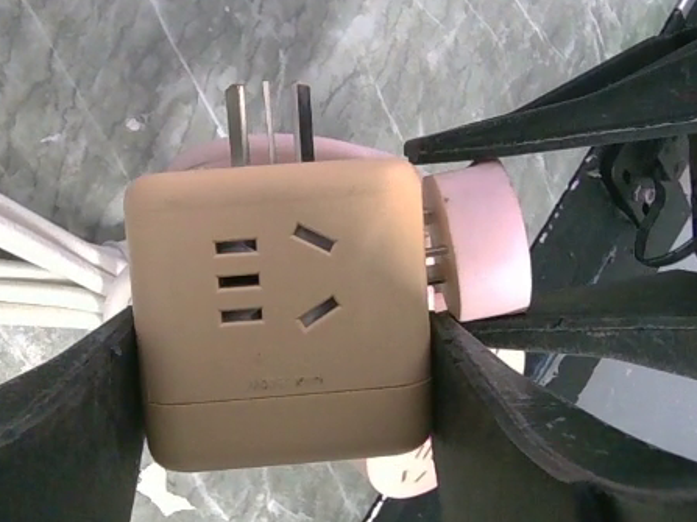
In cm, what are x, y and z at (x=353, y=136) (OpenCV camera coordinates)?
(0.2, -5.5, 29.7)

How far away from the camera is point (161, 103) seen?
242 millimetres

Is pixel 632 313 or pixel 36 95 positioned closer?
pixel 632 313

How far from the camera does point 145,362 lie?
0.405 feet

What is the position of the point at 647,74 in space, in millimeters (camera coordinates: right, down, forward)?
(56, -35, 128)

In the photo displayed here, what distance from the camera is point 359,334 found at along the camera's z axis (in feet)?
0.407

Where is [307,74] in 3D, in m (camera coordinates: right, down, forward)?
(-0.017, -0.077, 0.276)

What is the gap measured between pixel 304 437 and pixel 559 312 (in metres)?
0.062

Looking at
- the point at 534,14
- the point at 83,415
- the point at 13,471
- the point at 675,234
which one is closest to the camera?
the point at 13,471

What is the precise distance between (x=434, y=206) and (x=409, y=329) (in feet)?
0.096

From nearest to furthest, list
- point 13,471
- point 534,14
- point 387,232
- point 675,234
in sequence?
1. point 13,471
2. point 387,232
3. point 534,14
4. point 675,234

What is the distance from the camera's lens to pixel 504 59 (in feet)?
1.122

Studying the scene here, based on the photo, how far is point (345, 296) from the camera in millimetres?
123

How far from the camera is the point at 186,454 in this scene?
12.6 centimetres

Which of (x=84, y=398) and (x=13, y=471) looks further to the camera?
(x=84, y=398)

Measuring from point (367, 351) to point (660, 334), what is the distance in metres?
0.059

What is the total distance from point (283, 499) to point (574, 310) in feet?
0.725

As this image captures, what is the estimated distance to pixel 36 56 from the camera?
0.213m

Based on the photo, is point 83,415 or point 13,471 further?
point 83,415

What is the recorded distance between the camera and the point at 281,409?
125 millimetres

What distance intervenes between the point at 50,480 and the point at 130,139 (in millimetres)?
171

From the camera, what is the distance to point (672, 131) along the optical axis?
13.0 cm
